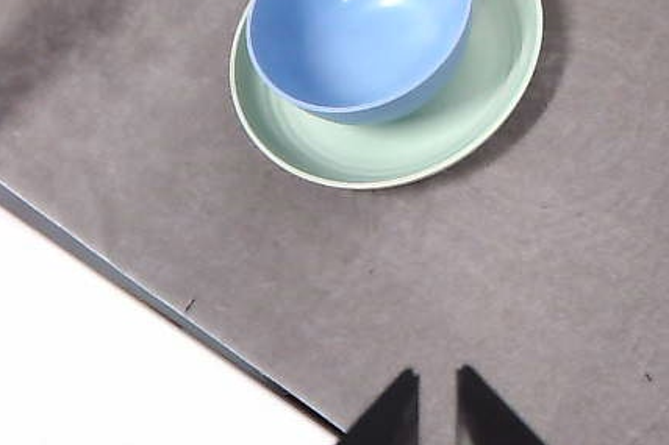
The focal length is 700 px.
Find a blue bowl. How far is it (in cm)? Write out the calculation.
Location: (361, 10)
Edge pixels: (250, 17), (469, 17)
Apparent size = 469 − 250 = 219 px
Real size ≈ 13.1 cm
Depth = focal length × real size ÷ apparent size = 700 × 13.1 ÷ 219 = 41.9 cm
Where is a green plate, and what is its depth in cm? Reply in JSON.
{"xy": [396, 153], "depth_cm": 41.9}
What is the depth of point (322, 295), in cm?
40.9
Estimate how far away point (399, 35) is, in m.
0.447
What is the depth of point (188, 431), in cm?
39.8
